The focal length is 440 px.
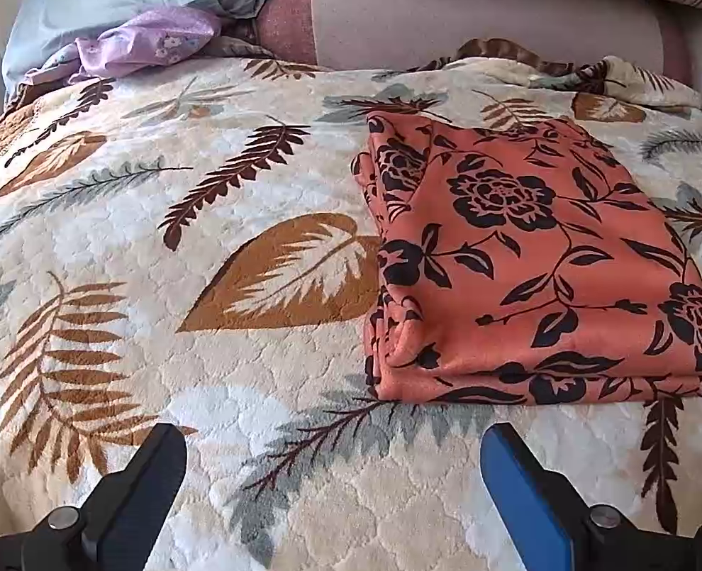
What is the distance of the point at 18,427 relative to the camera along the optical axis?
190 mm

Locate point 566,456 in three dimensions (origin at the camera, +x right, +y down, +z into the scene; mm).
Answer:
(111, 85, 190)

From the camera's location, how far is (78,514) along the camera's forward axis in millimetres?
65

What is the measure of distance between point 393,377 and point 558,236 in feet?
0.45

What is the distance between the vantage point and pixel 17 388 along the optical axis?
0.687 feet

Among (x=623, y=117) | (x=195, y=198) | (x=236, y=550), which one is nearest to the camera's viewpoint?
(x=236, y=550)

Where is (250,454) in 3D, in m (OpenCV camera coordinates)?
(-0.049, 0.083, 0.198)

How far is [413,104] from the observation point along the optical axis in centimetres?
48.8

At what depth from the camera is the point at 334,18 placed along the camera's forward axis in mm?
576

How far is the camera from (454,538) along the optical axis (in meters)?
0.17

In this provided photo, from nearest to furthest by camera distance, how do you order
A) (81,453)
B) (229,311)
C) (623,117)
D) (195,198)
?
(81,453) < (229,311) < (195,198) < (623,117)

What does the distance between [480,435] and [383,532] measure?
6.9cm

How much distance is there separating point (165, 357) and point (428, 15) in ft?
1.99

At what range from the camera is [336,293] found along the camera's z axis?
0.911ft

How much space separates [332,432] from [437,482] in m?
0.06

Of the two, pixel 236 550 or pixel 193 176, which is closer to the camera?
pixel 236 550

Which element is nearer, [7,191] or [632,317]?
[632,317]

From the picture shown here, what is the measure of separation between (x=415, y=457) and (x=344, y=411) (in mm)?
44

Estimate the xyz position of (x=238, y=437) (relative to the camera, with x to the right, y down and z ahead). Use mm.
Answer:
(-56, 76, 205)

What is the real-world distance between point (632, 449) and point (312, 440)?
0.573ft

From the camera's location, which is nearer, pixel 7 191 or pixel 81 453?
pixel 81 453

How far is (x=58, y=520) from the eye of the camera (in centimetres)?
6.2

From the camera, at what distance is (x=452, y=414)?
212 millimetres
